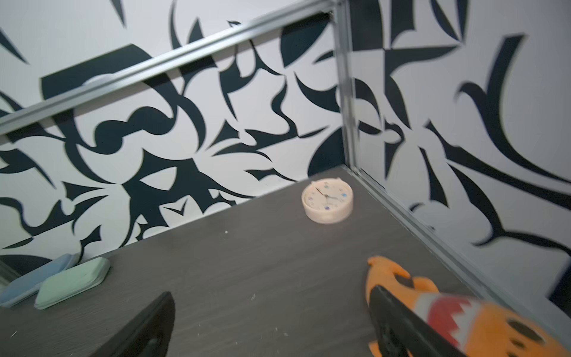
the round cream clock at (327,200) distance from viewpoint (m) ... 0.49
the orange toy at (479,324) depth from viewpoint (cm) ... 20
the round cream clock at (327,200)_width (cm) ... 12
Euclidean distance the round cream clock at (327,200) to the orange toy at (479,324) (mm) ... 317
